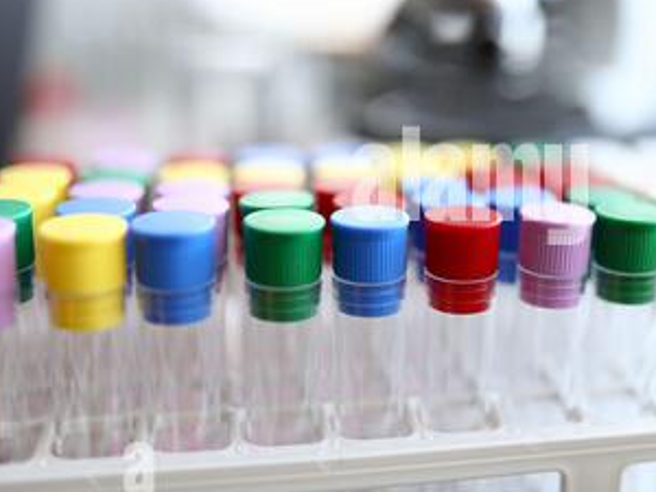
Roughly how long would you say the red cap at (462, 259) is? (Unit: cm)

Best guess, 1.9 cm.

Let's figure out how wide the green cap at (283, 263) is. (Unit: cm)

I'd say 1.3 cm.

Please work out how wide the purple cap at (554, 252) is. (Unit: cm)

1.3 cm or so.

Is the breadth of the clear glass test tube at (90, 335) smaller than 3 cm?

yes

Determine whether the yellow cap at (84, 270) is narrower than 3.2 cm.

yes

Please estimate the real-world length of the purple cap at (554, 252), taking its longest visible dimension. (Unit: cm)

It comes to about 1.8 cm.

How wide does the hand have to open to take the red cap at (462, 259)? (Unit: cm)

roughly 1.2 cm

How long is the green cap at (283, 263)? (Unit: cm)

My estimate is 1.9 cm.

